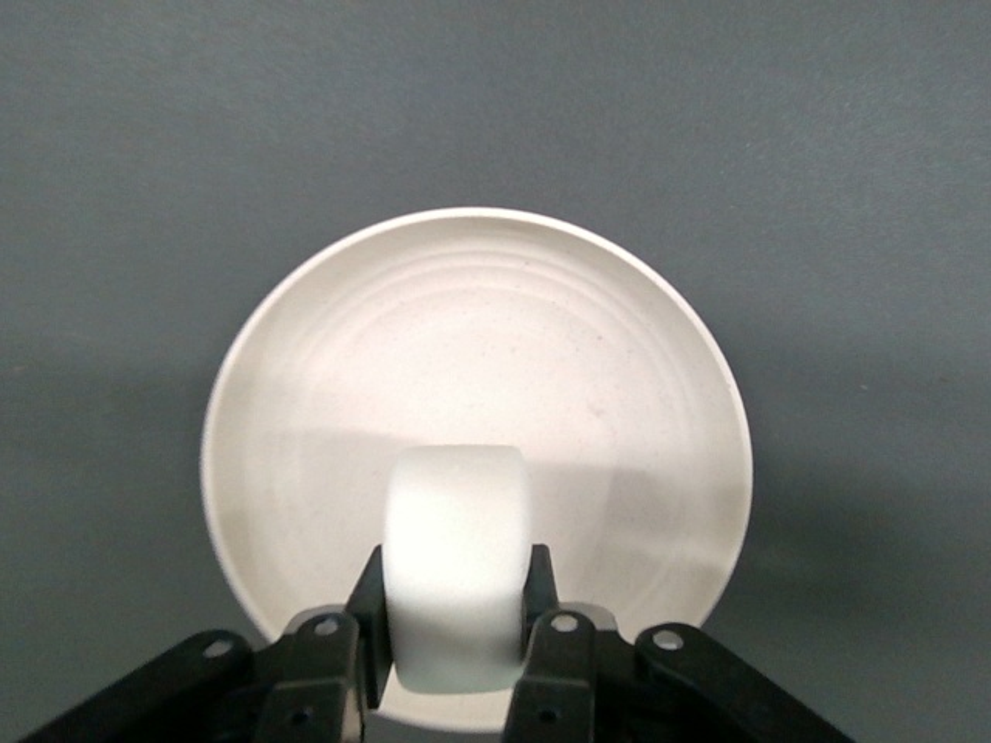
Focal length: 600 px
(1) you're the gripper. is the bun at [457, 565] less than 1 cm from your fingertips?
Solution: nope
